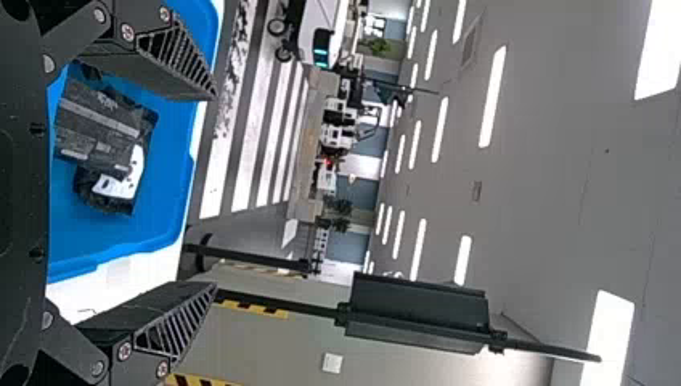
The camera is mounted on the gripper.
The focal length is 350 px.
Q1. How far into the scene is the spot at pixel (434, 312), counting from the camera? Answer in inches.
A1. 68.9 in.

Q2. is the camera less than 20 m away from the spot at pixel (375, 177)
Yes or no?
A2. Yes.

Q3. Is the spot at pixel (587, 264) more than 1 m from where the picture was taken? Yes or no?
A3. Yes.

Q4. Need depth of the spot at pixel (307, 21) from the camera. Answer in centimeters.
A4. 342.2 cm.

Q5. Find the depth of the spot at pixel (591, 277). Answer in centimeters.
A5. 222.1 cm.

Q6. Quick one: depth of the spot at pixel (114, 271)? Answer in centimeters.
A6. 46.4 cm.

